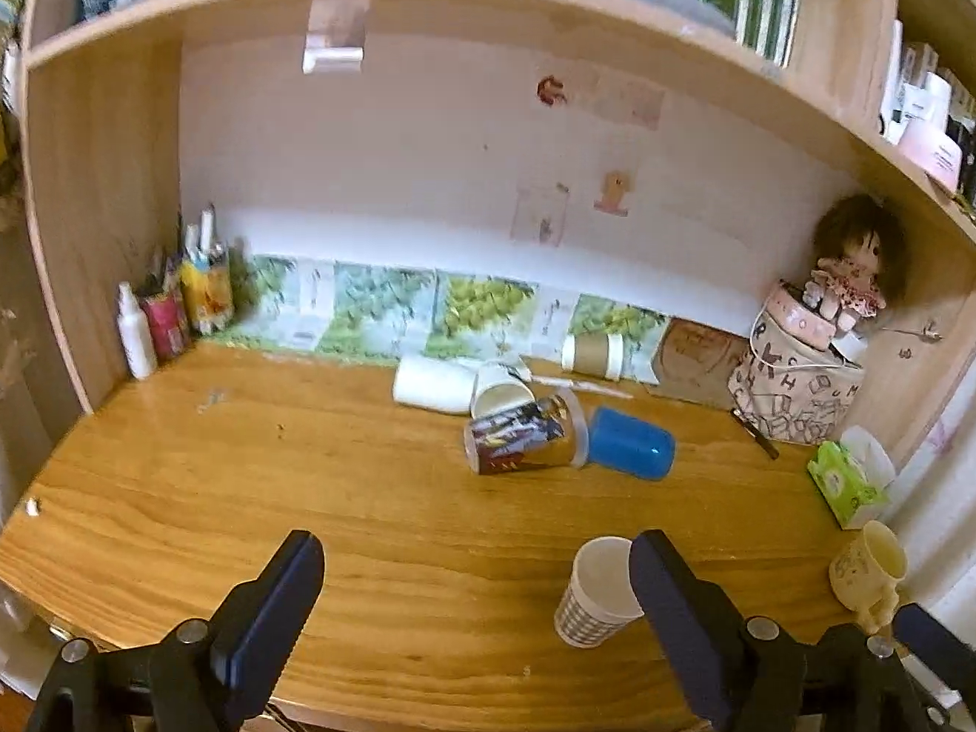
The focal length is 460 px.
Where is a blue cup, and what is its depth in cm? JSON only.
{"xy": [631, 442], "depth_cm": 48.7}
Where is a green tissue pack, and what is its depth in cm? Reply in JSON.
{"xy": [846, 479], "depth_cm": 48.7}
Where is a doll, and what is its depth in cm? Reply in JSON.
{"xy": [849, 280], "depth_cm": 48.9}
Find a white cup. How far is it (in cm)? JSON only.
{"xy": [436, 383], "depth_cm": 52.1}
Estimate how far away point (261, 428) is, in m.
0.48
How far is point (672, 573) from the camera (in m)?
0.09
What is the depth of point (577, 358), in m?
0.64
